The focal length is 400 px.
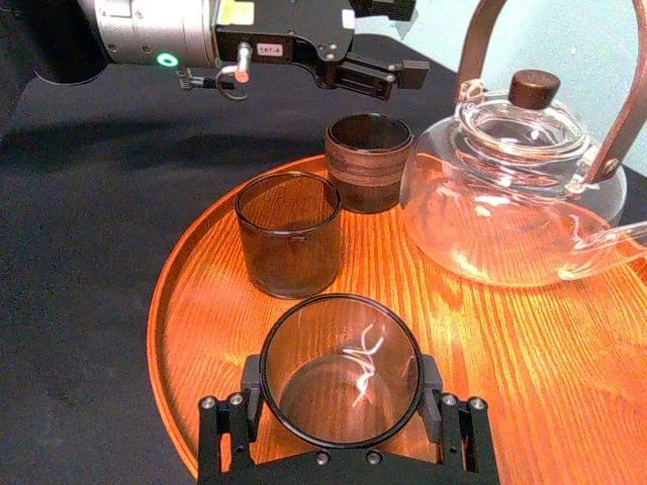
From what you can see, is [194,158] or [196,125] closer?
[194,158]

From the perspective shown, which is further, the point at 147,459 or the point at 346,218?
the point at 346,218

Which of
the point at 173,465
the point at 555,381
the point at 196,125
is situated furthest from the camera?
the point at 196,125

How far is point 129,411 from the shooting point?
0.696 ft

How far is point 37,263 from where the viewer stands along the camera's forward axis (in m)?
0.299

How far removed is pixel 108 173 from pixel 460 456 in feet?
1.300

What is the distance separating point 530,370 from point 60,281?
1.038 ft

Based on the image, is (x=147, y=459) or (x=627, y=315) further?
(x=627, y=315)

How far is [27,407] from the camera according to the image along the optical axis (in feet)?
0.704

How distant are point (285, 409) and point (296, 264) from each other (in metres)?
0.089

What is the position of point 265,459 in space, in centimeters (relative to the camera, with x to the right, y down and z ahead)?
(-2.8, 9.8, 18.4)

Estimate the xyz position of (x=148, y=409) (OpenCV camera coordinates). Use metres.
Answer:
(-0.096, 0.087, 0.213)

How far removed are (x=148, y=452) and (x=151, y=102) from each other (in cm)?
46.7

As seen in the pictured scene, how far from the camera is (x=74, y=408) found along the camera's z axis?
0.701 feet

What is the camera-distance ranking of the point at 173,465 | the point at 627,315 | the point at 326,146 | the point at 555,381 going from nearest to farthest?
1. the point at 173,465
2. the point at 555,381
3. the point at 627,315
4. the point at 326,146

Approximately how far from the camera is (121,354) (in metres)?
0.239

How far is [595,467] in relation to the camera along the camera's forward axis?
186mm

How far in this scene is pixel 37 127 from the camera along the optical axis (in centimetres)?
47.3

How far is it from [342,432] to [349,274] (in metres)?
0.120

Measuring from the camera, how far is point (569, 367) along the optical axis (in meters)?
0.225

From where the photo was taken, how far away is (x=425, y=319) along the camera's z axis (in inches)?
9.93

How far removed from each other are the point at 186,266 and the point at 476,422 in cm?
21.9

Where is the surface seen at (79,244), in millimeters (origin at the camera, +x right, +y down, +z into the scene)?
(-196, -4, 315)
